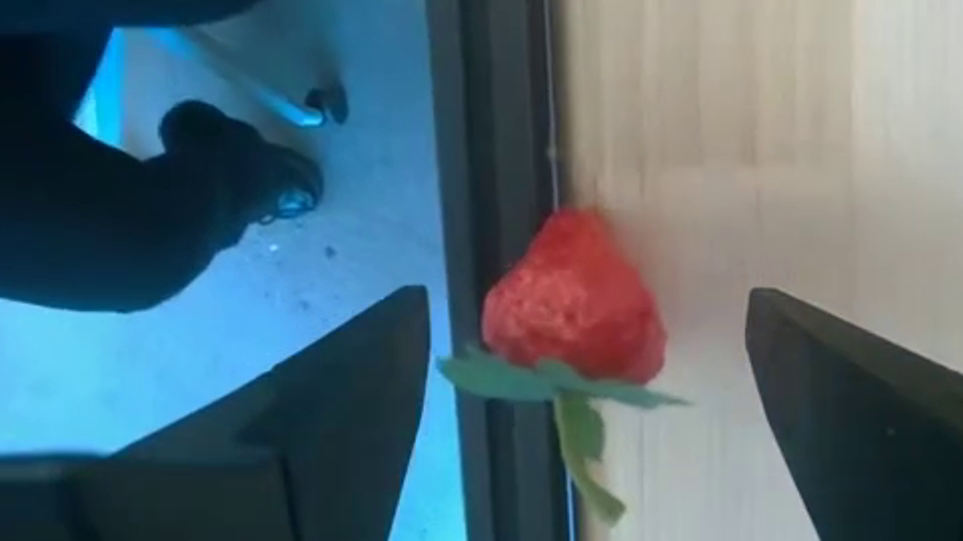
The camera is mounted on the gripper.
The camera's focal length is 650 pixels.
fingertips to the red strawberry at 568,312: 0.8 centimeters.
